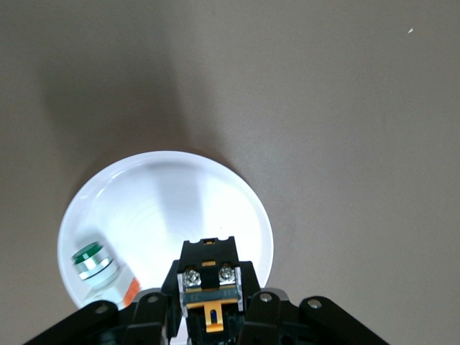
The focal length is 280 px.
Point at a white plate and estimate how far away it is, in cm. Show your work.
Location: (152, 201)
Endpoints: (59, 236), (265, 212)
Span in the image = sqrt((265 - 59)^2 + (236 - 212)^2) = 207 px
Physical span: about 17.5 cm
Distance from the camera = focal length * physical span / span in the image = 280 * 17.5 / 207 = 23.7 cm
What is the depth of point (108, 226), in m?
0.245
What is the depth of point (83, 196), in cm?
22.7
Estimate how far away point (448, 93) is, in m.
0.261
